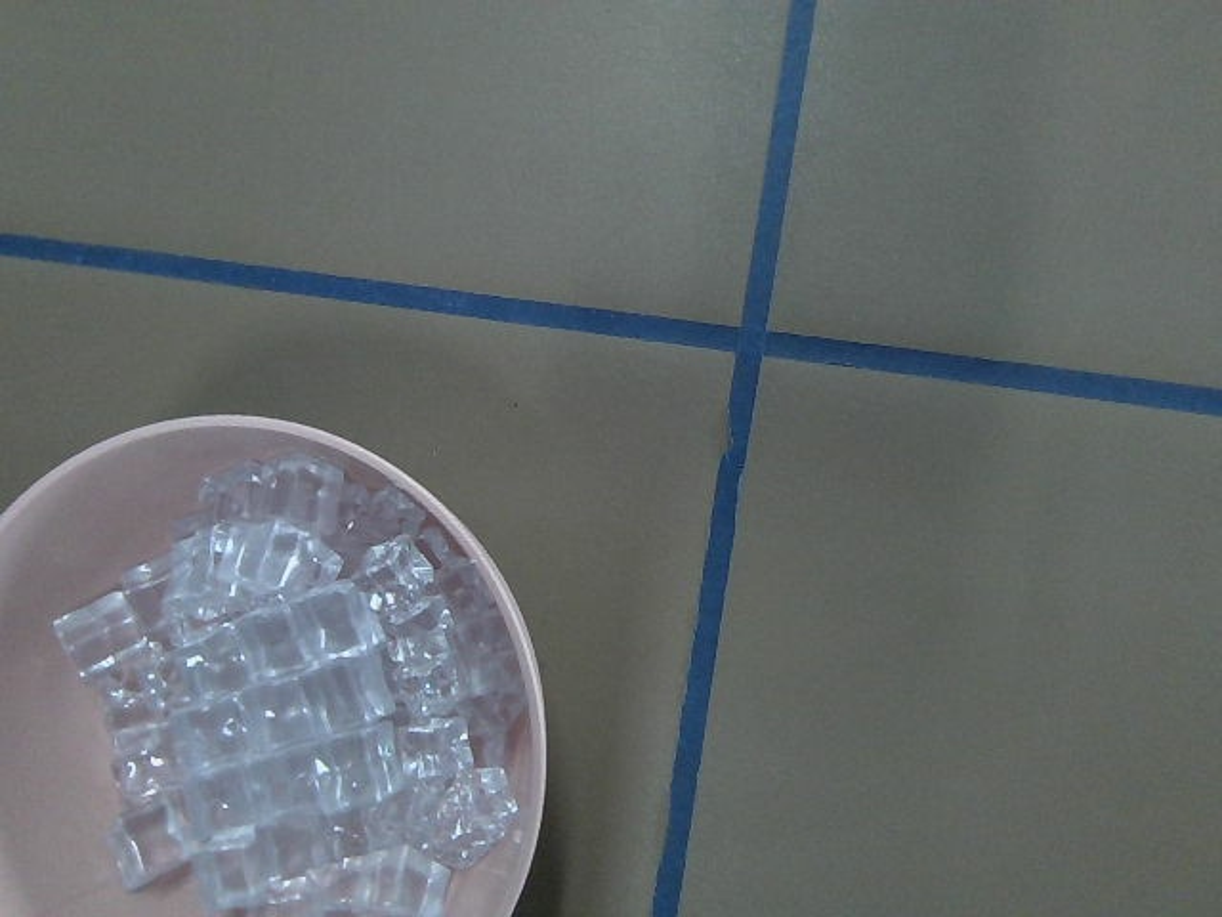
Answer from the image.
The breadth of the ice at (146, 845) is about 25 mm.
